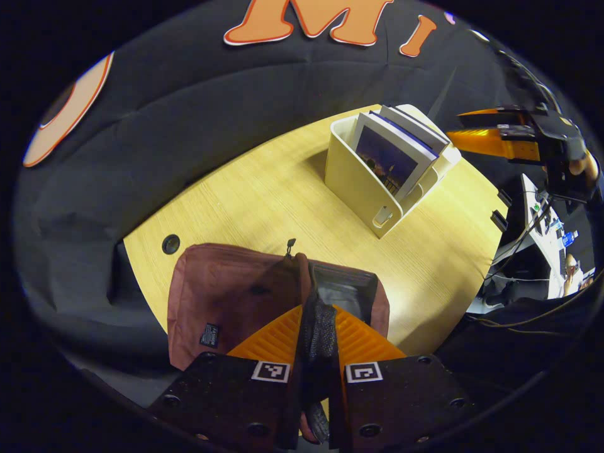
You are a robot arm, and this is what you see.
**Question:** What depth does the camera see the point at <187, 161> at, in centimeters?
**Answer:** Approximately 37.6 centimeters.

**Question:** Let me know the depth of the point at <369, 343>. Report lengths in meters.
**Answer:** Approximately 0.086 meters.

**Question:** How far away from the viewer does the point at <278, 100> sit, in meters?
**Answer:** Its depth is about 0.371 meters.

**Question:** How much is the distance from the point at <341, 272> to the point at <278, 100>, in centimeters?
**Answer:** I get 43.1 centimeters.

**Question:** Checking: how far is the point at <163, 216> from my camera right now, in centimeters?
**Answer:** I'd say 45.3 centimeters.

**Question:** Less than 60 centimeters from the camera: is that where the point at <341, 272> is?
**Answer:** yes

